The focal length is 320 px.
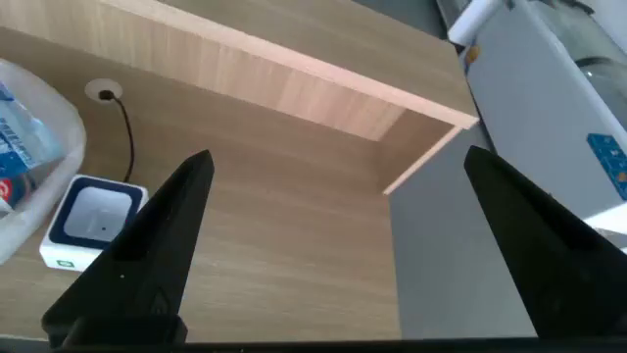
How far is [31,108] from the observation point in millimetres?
405

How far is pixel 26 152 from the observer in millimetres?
372

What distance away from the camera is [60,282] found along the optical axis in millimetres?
420

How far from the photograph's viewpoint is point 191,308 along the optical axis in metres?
0.456

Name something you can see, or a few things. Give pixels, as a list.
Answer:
- black cable [131,148]
- scanner [94,221]

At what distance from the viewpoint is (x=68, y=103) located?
1.496 ft
